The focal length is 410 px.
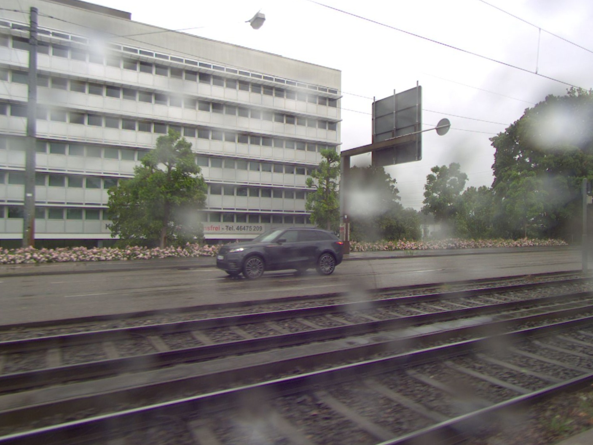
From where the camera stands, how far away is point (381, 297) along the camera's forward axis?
910 cm

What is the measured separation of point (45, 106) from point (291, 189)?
31281mm

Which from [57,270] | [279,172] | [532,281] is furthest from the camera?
[279,172]

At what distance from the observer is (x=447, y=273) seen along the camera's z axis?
48.5ft

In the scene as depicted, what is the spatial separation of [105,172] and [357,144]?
112 feet

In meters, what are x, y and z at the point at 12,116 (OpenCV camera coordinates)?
(-29.48, -10.58, 42.46)

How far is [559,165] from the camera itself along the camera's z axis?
142ft

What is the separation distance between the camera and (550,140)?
157ft

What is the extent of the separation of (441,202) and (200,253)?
770 inches

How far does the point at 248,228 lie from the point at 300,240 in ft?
138

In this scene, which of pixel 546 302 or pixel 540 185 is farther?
pixel 540 185

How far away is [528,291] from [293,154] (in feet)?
164

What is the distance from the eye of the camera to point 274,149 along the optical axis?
57.9 m

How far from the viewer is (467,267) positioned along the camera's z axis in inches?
637

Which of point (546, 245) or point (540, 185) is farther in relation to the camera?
point (540, 185)

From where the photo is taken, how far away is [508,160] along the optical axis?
46.9 m

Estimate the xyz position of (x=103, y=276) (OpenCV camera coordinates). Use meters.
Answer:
(-6.18, 1.67, 13.15)

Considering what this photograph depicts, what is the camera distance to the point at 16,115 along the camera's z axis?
42630 millimetres

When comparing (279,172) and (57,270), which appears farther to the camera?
(279,172)

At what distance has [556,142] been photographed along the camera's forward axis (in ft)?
138

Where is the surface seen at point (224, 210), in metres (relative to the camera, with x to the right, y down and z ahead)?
(-9.49, -1.51, 53.93)

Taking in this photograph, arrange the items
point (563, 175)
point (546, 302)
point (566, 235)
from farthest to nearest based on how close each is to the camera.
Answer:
point (566, 235), point (563, 175), point (546, 302)

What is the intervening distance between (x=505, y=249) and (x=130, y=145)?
1590 inches
